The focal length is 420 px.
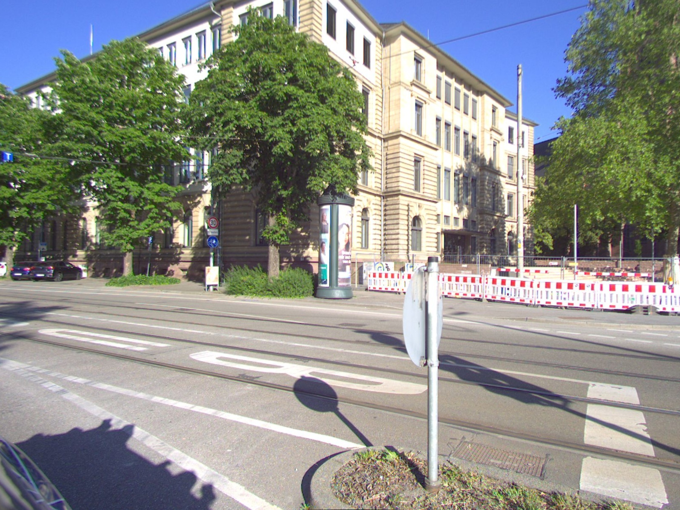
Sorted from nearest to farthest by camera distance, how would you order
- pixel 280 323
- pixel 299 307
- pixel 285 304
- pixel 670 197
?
pixel 280 323
pixel 299 307
pixel 285 304
pixel 670 197

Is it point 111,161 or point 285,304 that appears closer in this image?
point 285,304

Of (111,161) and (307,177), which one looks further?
(111,161)

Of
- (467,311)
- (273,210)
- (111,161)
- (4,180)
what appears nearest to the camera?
(467,311)

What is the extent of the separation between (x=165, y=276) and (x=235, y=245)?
7905 mm

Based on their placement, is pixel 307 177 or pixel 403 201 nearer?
pixel 307 177

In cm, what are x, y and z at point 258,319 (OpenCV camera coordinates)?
(-215, 168, 1140)

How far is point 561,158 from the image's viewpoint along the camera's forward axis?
28.1 m

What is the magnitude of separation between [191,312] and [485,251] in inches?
1409

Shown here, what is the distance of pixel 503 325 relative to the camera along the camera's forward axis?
36.2ft

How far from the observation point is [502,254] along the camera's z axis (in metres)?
46.2

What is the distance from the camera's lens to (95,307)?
14910 millimetres

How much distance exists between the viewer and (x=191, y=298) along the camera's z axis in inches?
778

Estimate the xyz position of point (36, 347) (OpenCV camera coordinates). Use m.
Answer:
(-5.26, 1.57, 7.60)

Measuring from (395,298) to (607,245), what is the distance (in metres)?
60.9

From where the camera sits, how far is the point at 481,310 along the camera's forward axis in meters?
14.6

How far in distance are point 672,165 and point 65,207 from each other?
43025 mm

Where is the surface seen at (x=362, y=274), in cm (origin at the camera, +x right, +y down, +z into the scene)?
(147, 121, 2671)

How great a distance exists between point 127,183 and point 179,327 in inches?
713

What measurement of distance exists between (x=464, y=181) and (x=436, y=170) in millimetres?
5228

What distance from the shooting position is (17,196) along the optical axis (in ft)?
112

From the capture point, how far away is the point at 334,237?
18180 mm

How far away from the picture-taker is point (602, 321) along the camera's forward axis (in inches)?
443
